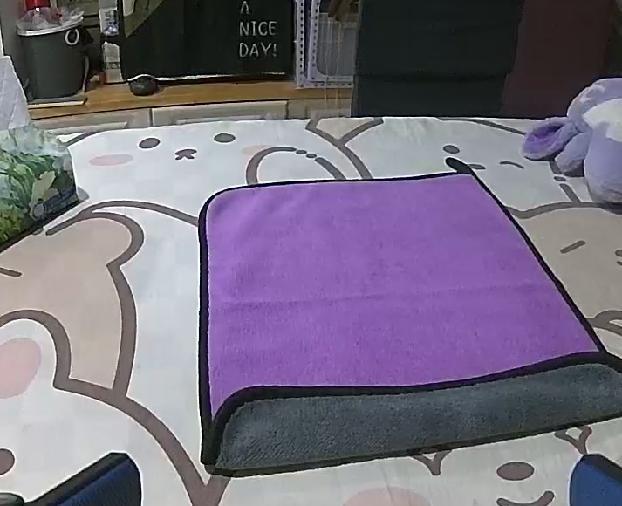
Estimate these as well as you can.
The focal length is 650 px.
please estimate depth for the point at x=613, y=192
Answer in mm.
roughly 625 millimeters
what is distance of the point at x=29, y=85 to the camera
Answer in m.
roughly 2.201 meters
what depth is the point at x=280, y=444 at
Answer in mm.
roughly 368 millimeters
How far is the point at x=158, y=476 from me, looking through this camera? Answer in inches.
roughly 14.3 inches
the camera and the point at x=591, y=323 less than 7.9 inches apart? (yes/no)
no
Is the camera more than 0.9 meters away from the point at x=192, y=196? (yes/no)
no
